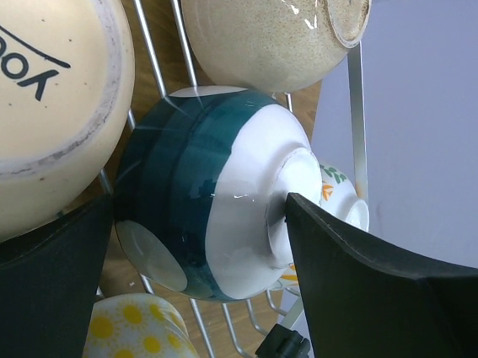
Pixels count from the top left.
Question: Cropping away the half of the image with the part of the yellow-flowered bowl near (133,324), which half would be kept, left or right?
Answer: Right.

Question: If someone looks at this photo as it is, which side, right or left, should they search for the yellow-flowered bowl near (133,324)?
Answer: Left.

